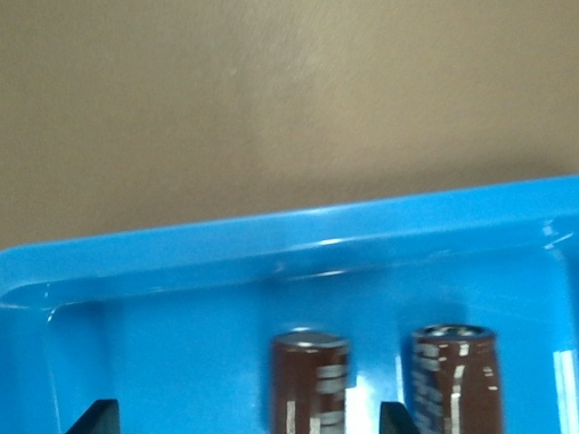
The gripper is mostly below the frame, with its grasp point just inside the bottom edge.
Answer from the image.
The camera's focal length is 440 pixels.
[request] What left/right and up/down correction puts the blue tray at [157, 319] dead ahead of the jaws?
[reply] 1.5 inches to the left, then 1.4 inches up
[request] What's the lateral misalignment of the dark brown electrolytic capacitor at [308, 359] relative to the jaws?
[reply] 0.8 inches to the right
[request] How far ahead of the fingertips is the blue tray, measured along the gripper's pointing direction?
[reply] 0.7 inches
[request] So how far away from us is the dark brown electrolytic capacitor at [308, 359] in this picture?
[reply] 6.0 inches
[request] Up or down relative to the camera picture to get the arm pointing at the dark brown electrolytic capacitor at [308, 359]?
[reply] Up
